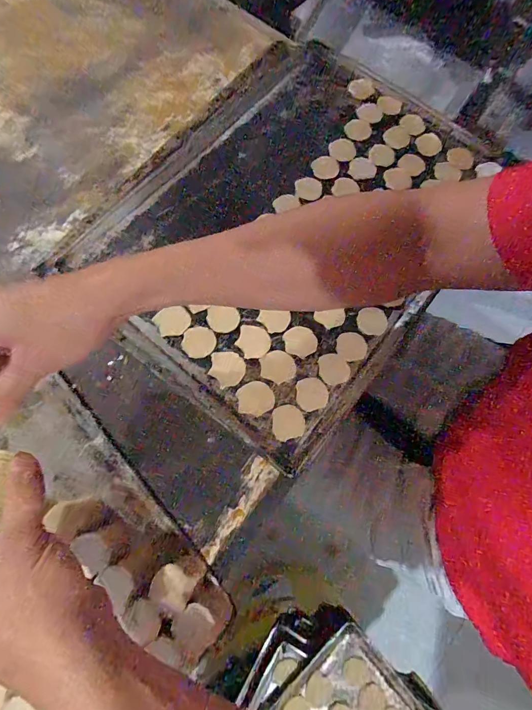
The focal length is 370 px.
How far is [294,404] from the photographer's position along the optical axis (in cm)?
35.5

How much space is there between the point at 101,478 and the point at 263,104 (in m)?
0.486

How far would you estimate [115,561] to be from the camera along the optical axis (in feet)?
1.064

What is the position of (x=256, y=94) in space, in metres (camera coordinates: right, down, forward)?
(-0.012, -0.351, 0.475)

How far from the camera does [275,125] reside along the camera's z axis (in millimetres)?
450

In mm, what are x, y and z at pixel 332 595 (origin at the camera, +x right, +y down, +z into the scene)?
(91, 323, 510)

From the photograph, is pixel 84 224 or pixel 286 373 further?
pixel 84 224

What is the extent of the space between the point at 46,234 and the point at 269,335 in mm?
297

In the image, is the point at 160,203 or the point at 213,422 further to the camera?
the point at 160,203

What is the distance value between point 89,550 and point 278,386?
20.8cm

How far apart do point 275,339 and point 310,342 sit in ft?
0.118

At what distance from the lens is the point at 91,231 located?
417 mm

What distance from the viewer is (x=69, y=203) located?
0.449 metres

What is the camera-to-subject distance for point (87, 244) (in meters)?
0.412

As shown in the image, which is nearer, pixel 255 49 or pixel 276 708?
pixel 276 708

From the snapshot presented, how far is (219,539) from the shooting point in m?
0.354

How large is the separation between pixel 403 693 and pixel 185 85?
86.5 centimetres

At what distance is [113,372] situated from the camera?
0.387 metres

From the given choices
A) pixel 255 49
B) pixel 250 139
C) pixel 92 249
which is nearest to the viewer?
pixel 92 249

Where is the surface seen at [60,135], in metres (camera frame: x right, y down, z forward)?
(-0.268, -0.287, 0.478)

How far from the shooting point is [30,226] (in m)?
0.440

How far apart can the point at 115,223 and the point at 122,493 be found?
288 millimetres

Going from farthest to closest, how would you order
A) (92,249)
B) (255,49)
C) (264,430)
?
(255,49) → (92,249) → (264,430)
